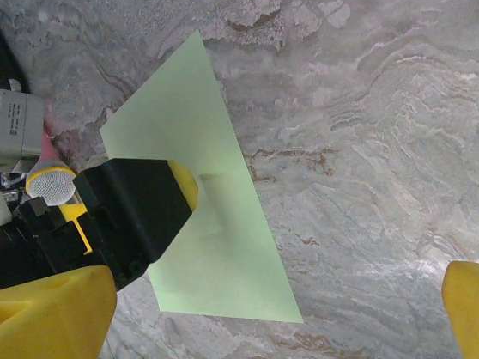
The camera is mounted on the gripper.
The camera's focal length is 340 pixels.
**Euclidean distance, fingertips → the small pale sticker located at column 16, row 125? Give it in cm. Just the number.**
18.9

